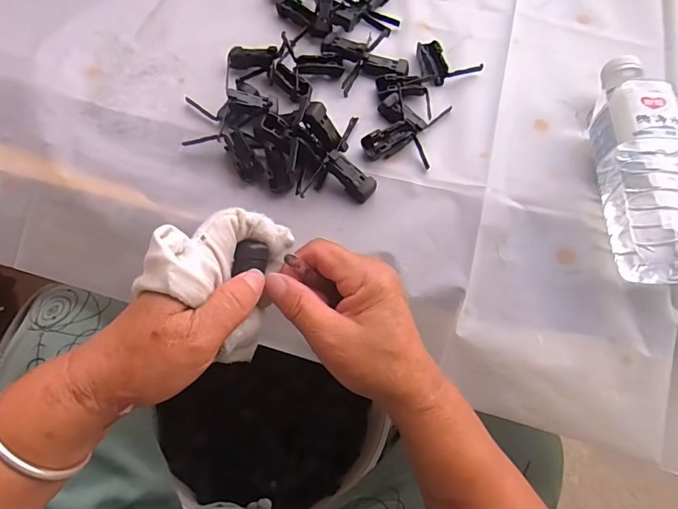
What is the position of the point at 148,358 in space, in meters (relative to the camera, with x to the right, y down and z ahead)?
(-0.093, 0.051, 0.214)

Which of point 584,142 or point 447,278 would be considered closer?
point 447,278

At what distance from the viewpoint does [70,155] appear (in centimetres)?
36.6

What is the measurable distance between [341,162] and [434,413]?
210 mm

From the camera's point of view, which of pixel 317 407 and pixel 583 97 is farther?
pixel 317 407

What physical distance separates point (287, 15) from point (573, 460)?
844 millimetres

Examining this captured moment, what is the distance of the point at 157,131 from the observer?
0.391 m

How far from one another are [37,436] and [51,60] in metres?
0.347

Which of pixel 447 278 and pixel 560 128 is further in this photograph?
pixel 560 128

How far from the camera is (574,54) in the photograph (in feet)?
1.487

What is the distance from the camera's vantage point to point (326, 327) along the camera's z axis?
9.64 inches

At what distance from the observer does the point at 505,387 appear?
1.061 feet

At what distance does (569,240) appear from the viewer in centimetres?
36.1

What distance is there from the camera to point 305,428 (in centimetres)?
52.2

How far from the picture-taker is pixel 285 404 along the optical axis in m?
0.520

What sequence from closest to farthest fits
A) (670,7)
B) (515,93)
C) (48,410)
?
(48,410)
(515,93)
(670,7)

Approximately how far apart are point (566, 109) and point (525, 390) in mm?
276

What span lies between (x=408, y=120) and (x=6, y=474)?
36.9cm

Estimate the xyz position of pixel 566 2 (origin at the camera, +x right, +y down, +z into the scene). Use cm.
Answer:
(25.4, -28.1, 48.6)

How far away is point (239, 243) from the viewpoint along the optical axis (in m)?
0.264

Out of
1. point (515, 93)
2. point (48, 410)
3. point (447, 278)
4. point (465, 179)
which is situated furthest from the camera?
point (515, 93)

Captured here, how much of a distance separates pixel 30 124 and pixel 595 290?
19.13 inches

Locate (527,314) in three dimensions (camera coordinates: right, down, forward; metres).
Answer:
(0.147, 0.047, 0.340)
